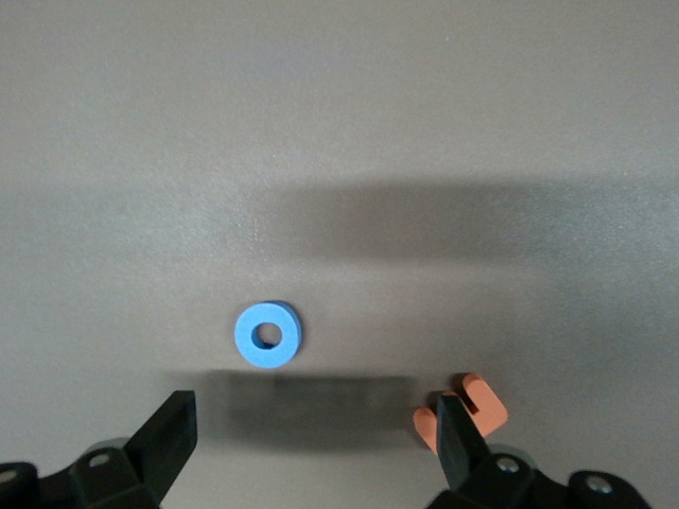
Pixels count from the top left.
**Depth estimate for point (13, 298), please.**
6.7in

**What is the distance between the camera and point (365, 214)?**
6.3in

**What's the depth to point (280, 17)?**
6.1in

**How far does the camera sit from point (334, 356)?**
6.4in

